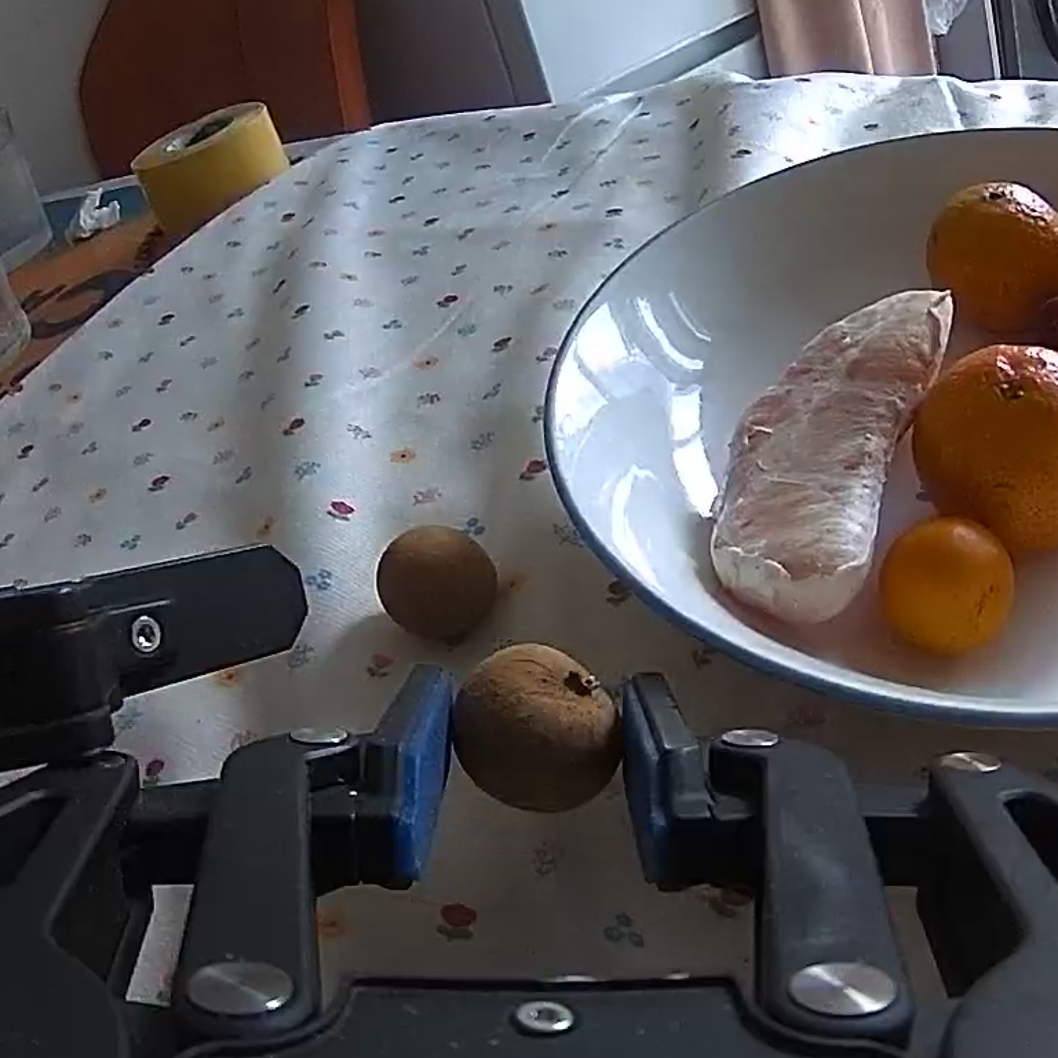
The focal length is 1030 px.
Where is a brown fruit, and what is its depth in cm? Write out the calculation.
Pixel: (531, 714)
Endpoints: (475, 669), (598, 793)
Apparent span = √((598 - 475)² + (793 - 669)²) = 175 px
Actual span ≈ 2.2 cm
Distance from the camera = focal length · actual span / apparent span = 1030 · 2.2 / 175 = 12.9 cm
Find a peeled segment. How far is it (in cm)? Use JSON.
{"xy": [814, 440], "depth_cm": 20.4}
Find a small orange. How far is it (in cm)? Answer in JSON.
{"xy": [1013, 440], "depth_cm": 17.8}
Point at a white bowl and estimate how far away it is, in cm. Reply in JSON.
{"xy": [700, 323], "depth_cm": 26.1}
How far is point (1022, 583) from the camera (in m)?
0.19
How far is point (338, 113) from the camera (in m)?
0.99
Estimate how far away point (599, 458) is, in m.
0.21
